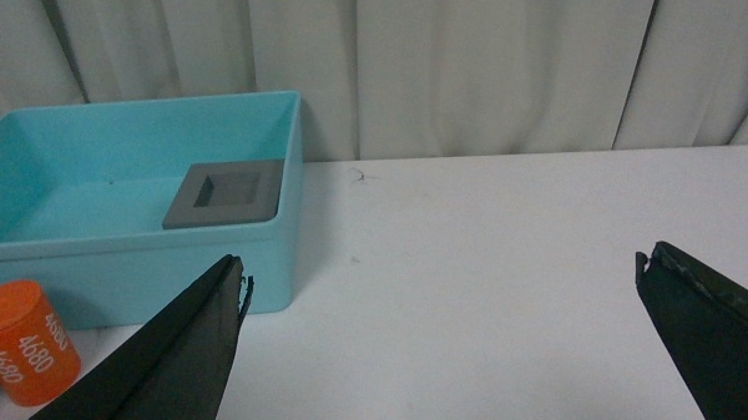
Gripper vs the orange cylinder in the camera picture: move up or move down to point straight at it?
=> Down.
How far do I need to slide sideways to line up with the orange cylinder, in centimetres?
=> Left: 24.6 centimetres.
After a 30 centimetres push forward along its pointing axis, is the end effector still shy of the orange cylinder?
=> No.
